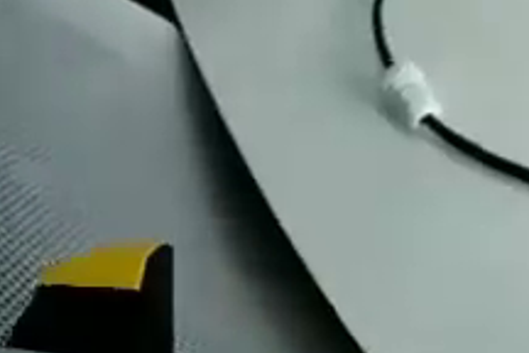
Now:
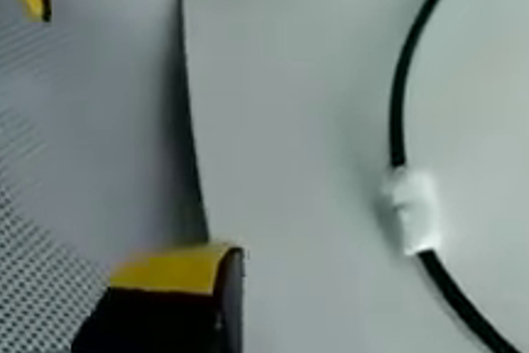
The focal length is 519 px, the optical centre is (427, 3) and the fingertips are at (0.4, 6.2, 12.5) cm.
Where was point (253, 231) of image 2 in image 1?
[286, 151]
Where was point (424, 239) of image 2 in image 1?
[424, 108]
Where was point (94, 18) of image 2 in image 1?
[114, 48]
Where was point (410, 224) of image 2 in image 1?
[411, 101]
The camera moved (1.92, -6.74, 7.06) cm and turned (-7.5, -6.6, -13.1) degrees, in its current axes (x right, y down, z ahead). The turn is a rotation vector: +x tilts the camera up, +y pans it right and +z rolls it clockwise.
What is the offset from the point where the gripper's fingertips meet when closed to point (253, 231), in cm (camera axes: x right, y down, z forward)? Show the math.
Same point in image 1: (286, 151)
Lens distortion: too large to triangulate
Depth by eye ≈ 19.4 cm
Right of the camera ≈ -7.3 cm
Down from the camera ≈ 9.6 cm
From the fingertips = (right, down, depth) − fingertips = (-7.3, 9.6, 19.4) − (0.4, 6.2, 12.5) = (-7.7, 3.4, 6.9) cm
Is that point where the fingertips would close? no
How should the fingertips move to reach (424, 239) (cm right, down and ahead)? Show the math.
Same point in image 1: (424, 108)
Lens distortion: too large to triangulate
Depth by eye ≈ 17.3 cm
Right of the camera ≈ -0.1 cm
Down from the camera ≈ 8.5 cm
From the fingertips = (right, down, depth) − fingertips = (-0.1, 8.5, 17.3) − (0.4, 6.2, 12.5) = (-0.5, 2.3, 4.8) cm
Is that point where the fingertips would close? no
